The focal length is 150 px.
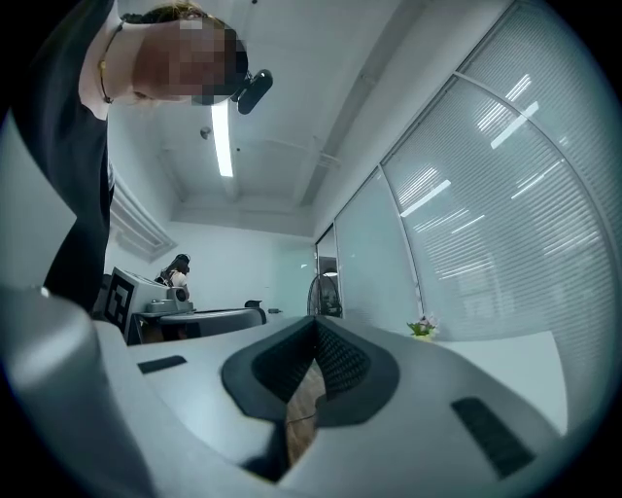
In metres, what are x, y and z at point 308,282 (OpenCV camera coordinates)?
(-0.073, 0.654, 2.560)

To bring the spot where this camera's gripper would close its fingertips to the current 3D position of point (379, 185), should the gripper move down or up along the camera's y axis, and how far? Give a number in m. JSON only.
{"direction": "up", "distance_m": 0.636}

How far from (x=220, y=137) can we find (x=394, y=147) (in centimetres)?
182.2

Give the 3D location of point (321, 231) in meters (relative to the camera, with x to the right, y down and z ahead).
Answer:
(0.152, -0.264, 2.593)

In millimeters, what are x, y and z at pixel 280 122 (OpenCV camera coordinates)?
(-462, -1770, 1707)

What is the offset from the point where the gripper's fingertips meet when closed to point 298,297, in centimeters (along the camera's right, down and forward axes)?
(-22.8, 82.1, 230.6)

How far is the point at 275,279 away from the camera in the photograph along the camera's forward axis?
2431 millimetres

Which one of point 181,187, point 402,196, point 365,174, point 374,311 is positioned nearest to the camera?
point 402,196

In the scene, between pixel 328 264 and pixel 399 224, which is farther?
pixel 328 264

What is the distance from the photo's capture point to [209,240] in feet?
7.758

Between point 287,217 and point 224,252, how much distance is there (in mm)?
1408

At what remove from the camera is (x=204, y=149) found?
1799mm

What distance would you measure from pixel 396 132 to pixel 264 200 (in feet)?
8.776

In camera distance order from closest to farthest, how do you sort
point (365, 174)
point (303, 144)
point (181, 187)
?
point (365, 174) < point (303, 144) < point (181, 187)

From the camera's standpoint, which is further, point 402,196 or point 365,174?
point 365,174

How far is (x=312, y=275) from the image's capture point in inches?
103.66

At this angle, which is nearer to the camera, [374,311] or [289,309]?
[374,311]

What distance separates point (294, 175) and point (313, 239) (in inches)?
51.44

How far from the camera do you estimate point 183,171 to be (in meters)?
2.053

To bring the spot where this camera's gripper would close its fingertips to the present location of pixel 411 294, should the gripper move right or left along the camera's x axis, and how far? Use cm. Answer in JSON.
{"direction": "right", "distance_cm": 68.3}

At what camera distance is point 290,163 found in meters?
2.390

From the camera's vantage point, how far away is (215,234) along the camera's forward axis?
7.990 ft

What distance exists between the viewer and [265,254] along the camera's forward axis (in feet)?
8.399

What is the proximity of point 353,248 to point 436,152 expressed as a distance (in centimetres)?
119.4

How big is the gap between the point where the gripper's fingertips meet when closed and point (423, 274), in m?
1.008

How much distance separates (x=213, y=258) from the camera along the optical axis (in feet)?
7.458

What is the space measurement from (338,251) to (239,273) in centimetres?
167.3
